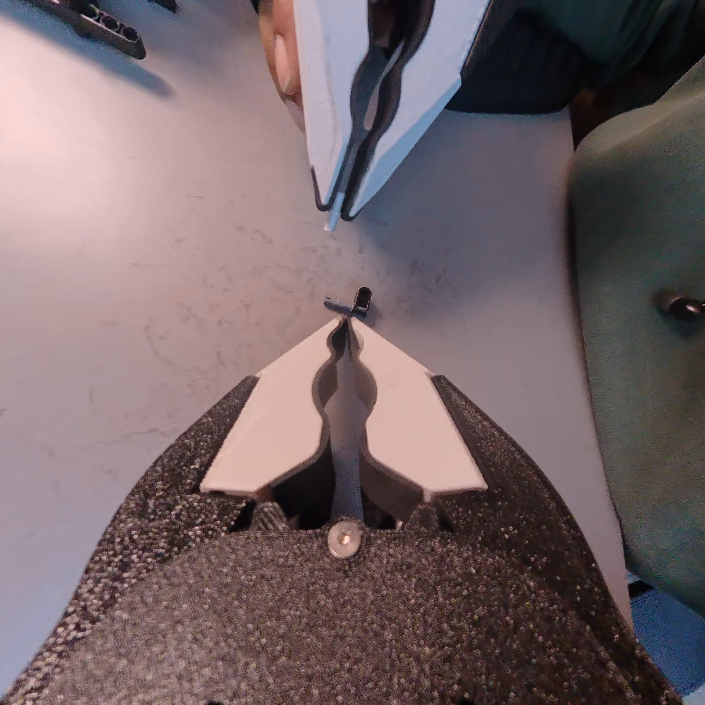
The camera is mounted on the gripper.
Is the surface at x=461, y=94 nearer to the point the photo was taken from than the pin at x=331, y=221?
Nope.
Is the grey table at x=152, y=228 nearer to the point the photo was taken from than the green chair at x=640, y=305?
Yep.
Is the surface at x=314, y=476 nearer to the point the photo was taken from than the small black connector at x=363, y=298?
Yep.
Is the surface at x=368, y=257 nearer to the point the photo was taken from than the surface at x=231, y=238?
Nope.
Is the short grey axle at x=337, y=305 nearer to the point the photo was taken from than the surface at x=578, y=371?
Yep.
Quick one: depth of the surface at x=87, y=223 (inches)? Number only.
5.1
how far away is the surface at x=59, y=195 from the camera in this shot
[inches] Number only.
5.0
